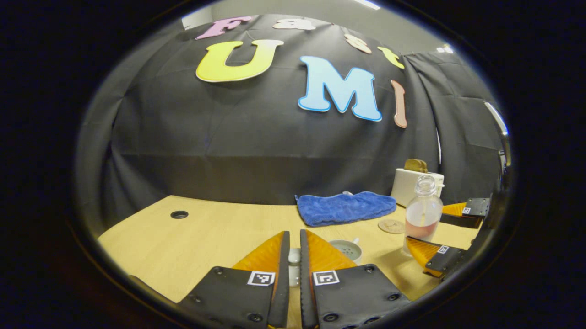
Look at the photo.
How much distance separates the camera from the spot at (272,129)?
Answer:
Depth: 476 mm.
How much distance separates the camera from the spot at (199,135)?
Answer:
Depth: 422 mm.
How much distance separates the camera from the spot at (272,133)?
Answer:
Depth: 478 mm.
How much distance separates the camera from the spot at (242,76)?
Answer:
Depth: 404 mm.
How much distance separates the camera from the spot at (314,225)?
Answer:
Depth: 367 mm.
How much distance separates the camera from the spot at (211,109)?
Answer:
Depth: 417 mm.
